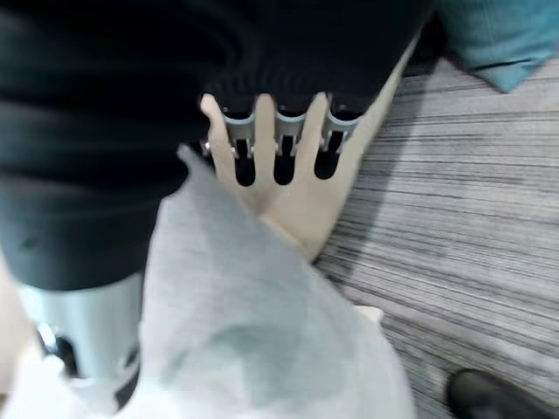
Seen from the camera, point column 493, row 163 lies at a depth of 0.393 m.
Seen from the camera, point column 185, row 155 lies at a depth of 0.120 m.
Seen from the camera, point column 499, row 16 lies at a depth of 0.369 m.
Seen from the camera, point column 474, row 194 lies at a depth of 0.388 m.
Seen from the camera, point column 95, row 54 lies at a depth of 0.043 m.
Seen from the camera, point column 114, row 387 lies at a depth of 0.068 m.
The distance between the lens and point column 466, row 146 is 0.423 m.
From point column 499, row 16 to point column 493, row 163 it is 0.200 m.
